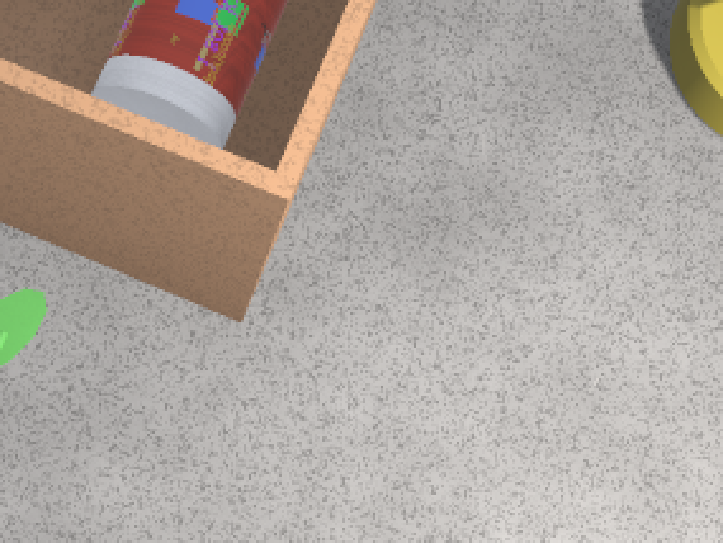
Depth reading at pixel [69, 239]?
Estimated at 790 millimeters.
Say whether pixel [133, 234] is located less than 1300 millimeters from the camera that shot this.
yes
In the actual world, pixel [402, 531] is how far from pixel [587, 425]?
That's roughly 93 millimeters.
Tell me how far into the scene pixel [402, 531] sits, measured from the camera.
Approximately 796 millimeters.
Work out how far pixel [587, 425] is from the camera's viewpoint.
Depth: 821 millimeters.
